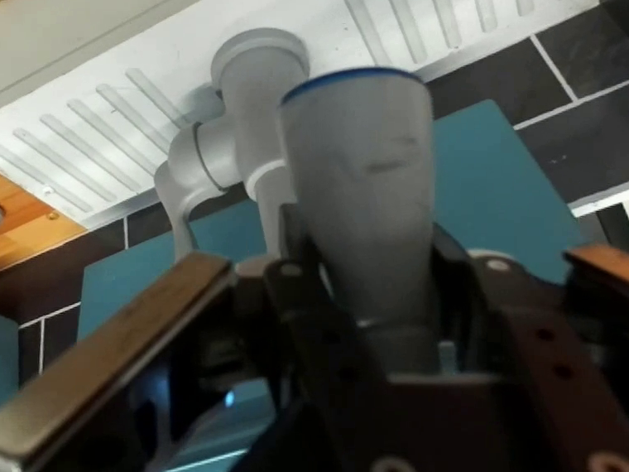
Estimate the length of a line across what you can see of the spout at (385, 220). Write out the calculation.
Actual size ≈ 3.2 cm
Endpoints: (302, 222), (434, 219)
Apparent size = √((434 - 302)² + (222 - 219)²) = 132 px
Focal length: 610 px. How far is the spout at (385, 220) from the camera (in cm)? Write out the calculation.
Distance = focal length × actual size / apparent size = 610 × 3.2 / 132 = 14.8 cm
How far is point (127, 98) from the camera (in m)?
0.320
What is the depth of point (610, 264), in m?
0.124
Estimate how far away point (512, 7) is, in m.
0.303
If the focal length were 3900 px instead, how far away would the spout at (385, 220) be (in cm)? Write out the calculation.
Distance = focal length × actual size / apparent size = 3900 × 3.2 / 132 = 94.5 cm
